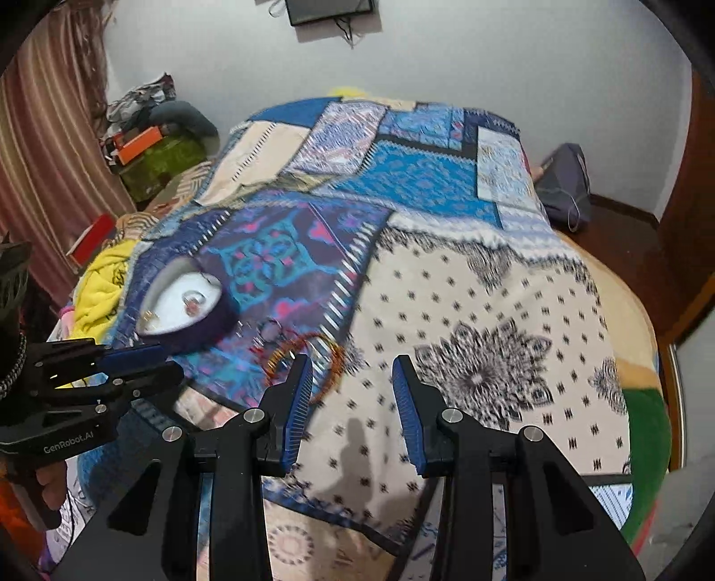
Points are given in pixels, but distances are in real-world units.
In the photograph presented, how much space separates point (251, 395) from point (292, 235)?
161 mm

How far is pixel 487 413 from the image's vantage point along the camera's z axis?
0.451 feet

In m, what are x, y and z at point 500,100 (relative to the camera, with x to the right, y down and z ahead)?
(0.727, -0.937, 0.923)

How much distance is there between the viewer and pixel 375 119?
22.33 inches

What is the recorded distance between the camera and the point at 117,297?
0.42m

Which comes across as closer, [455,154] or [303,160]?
[455,154]

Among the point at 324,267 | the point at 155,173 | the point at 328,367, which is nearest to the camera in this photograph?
the point at 328,367

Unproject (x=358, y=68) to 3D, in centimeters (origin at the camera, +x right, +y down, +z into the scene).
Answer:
(4.9, -109.8, 99.9)

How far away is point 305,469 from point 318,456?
0.53 inches

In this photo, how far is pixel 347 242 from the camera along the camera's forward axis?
0.26 metres

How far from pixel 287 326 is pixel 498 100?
1417 millimetres

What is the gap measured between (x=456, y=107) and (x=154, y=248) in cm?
75.1

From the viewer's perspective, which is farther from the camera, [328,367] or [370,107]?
[370,107]

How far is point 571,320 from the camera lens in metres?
0.15

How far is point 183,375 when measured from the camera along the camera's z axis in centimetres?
15.7

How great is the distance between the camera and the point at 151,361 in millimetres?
159

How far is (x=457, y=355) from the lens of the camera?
0.622 ft

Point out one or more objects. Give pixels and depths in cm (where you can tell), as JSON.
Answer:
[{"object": "quilt", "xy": [469, 313], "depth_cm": 21.0}, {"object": "curtain", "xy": [45, 148]}, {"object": "box", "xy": [210, 333], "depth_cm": 22.0}, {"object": "bracelets", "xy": [337, 363]}, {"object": "grey bag", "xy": [563, 188], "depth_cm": 89.8}]
